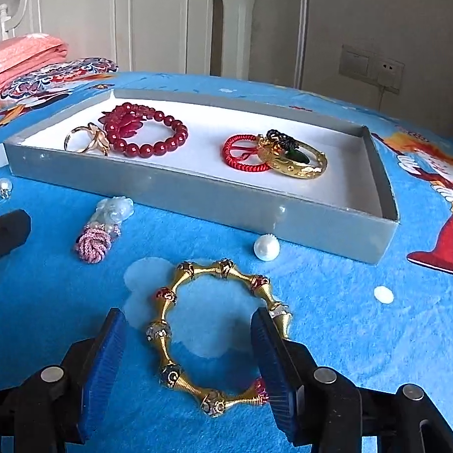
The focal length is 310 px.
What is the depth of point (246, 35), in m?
0.71
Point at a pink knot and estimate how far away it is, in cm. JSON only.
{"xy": [92, 243], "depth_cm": 15.5}
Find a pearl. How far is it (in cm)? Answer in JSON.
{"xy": [266, 246], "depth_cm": 15.5}
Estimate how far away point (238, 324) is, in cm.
13.1
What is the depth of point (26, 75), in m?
0.76
